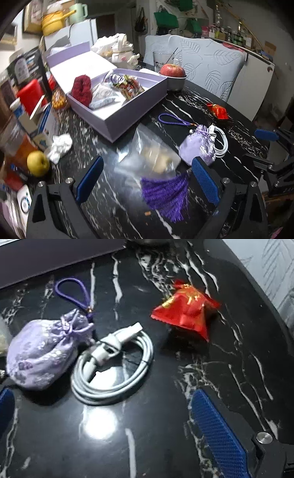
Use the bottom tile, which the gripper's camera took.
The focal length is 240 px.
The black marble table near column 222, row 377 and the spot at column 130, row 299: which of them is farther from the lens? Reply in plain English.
Looks like the spot at column 130, row 299.
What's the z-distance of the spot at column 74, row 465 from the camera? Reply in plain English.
Roughly 0.149 metres.
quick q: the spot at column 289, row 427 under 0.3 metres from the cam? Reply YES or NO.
YES.
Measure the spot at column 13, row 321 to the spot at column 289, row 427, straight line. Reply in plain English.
I'd say 0.286 metres.
